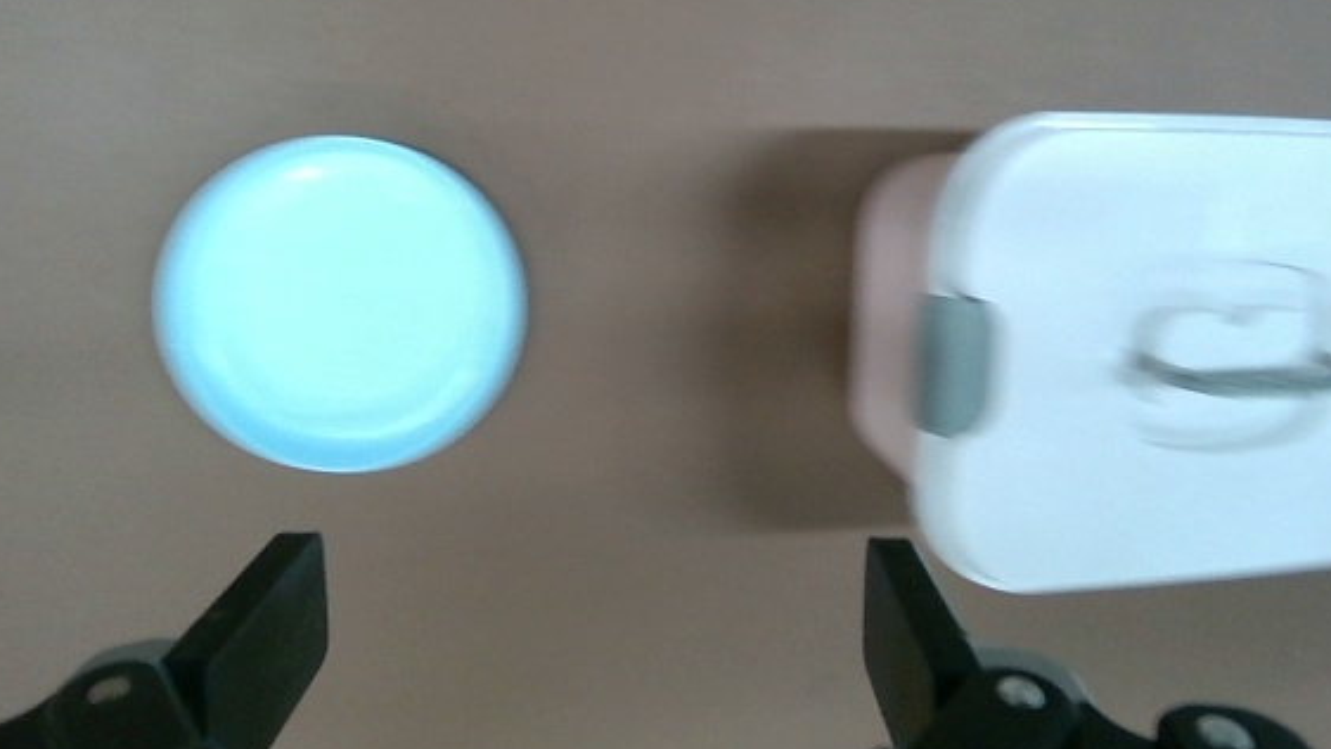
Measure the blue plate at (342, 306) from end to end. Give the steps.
Actual size: about 19.4 cm
Opposite edges: (155, 303), (524, 303)
Size in the image = 524 - 155 = 369 px
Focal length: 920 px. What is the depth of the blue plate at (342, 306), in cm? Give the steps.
Depth = focal length * actual size / size in the image = 920 * 19.4 / 369 = 48.4 cm
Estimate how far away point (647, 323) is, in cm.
55.0
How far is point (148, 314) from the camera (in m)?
0.491
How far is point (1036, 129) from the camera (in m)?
0.420
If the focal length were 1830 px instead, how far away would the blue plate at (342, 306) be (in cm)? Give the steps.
Depth = focal length * actual size / size in the image = 1830 * 19.4 / 369 = 96.2 cm
